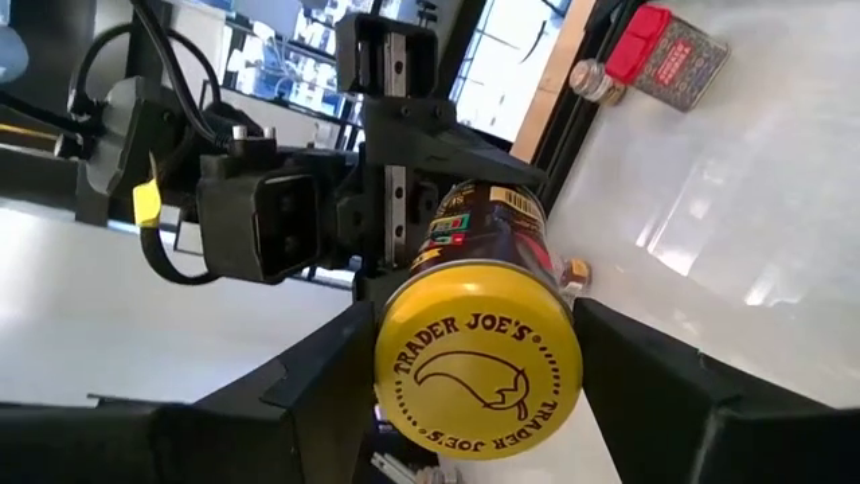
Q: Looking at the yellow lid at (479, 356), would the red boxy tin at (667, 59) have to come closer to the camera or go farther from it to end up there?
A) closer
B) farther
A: A
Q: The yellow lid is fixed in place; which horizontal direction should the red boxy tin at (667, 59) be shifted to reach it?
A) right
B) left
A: B
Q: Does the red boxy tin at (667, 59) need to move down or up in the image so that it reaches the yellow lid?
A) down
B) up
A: A
